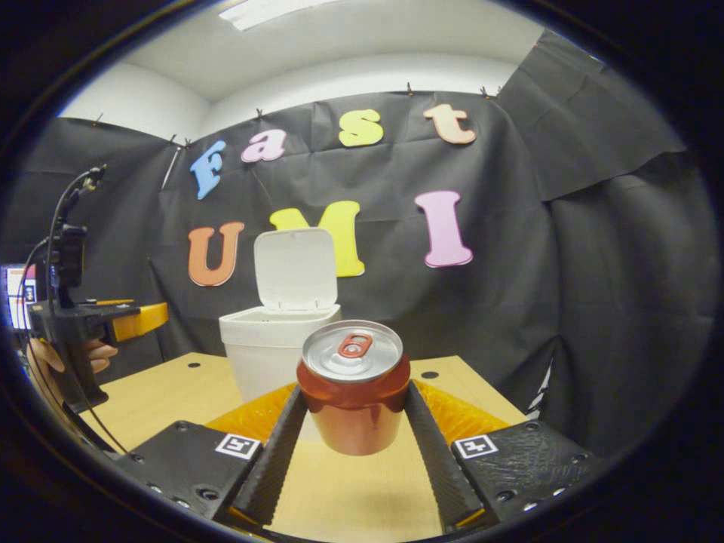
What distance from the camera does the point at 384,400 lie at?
0.10 meters

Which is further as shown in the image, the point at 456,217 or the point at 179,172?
the point at 179,172

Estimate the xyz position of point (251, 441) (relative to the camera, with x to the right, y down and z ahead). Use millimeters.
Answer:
(-40, 69, 58)

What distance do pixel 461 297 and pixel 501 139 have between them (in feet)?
2.46

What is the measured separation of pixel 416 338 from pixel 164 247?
1.25m

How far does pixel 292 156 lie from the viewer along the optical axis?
35.92 inches

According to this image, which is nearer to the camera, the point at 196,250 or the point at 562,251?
the point at 562,251

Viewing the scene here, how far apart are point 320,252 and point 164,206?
1100 millimetres

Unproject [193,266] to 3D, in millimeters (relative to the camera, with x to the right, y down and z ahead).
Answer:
(-757, -32, 888)

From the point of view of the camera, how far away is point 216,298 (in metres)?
0.87

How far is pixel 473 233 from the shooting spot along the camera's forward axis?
0.75 meters

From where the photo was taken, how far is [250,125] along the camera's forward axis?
3.175 feet

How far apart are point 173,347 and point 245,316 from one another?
34.30 inches

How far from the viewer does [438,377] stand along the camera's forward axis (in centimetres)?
62.5

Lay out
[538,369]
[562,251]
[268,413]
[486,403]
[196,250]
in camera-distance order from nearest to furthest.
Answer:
[268,413]
[486,403]
[562,251]
[538,369]
[196,250]

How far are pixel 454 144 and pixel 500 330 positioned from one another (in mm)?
825

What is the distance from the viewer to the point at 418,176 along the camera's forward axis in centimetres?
82.2

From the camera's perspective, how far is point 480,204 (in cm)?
75.0

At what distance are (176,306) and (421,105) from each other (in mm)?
1547

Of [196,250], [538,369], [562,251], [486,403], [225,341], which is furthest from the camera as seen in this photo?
[196,250]

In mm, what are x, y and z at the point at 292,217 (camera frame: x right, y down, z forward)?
(-268, -237, 879)

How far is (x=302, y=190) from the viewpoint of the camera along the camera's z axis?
2.908ft

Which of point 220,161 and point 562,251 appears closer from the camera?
point 562,251
